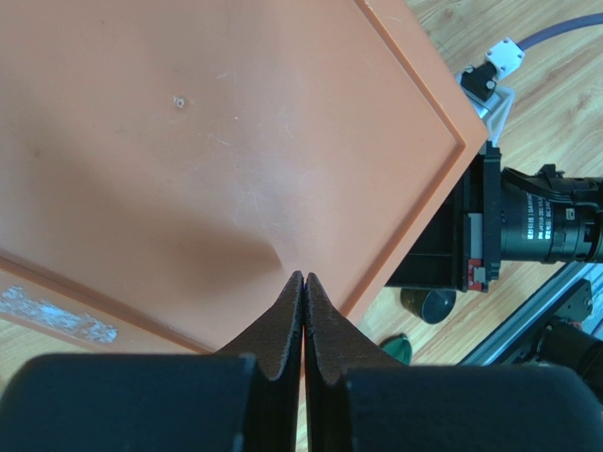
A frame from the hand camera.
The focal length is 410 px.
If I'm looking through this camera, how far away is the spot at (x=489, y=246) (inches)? Around 9.6 inches.
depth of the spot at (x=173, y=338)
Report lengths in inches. Estimated at 5.8 inches.
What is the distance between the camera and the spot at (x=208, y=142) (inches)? It's roughly 5.3 inches from the lens.
